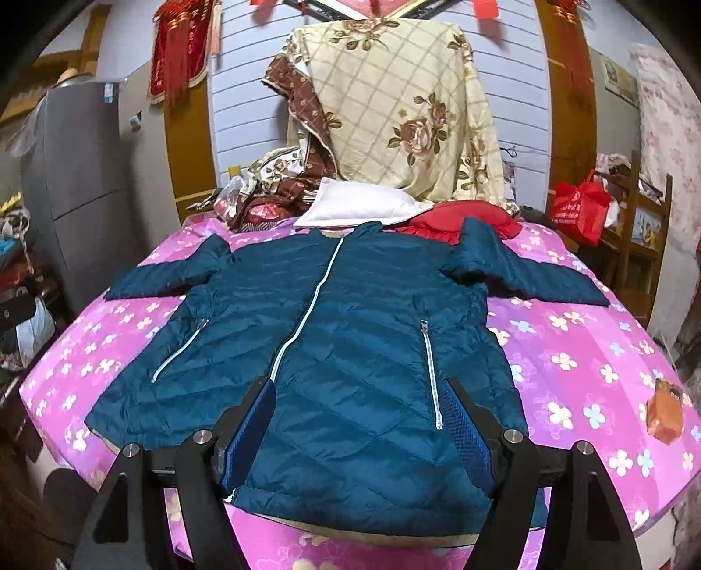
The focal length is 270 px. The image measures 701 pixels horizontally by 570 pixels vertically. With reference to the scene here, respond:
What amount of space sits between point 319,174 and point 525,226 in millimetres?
838

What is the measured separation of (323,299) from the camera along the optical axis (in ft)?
1.431

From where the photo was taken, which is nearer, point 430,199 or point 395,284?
point 395,284

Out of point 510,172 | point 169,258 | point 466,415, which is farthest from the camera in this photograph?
point 510,172

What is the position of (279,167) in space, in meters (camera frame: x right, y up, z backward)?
(-0.318, 0.621, -1.025)

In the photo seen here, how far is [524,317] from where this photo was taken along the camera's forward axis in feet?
1.332

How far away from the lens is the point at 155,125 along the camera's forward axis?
40.47 inches

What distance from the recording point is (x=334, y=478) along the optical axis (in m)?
0.195

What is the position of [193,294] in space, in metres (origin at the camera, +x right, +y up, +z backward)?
(-0.299, 0.031, -0.448)

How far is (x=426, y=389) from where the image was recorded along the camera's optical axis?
0.275 m

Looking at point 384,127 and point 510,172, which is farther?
point 510,172

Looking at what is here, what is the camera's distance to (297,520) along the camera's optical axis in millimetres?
172

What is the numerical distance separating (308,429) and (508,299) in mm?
424

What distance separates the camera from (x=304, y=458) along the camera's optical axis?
0.209 metres

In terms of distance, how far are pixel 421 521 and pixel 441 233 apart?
682mm

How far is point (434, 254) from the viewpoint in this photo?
565 mm

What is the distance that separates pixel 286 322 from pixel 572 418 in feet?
1.349
